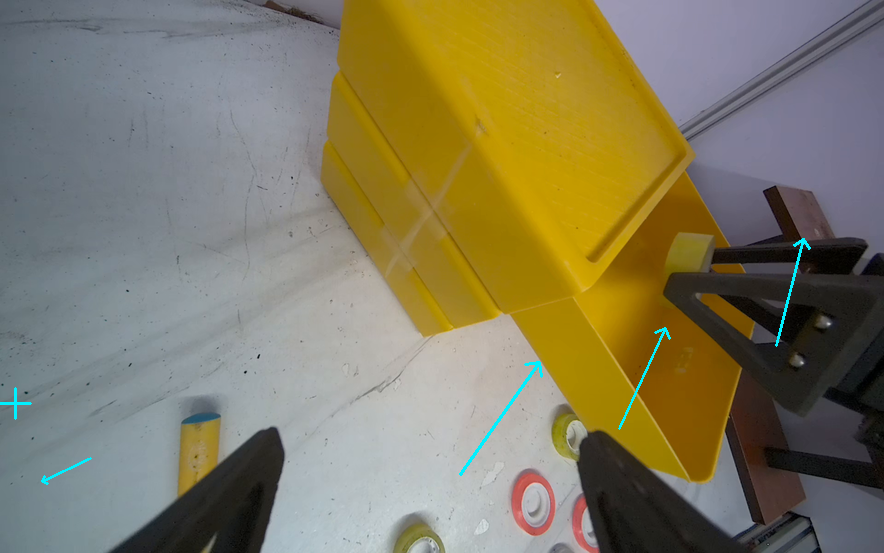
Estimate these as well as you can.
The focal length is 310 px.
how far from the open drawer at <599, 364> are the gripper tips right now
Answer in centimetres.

12.6 cm

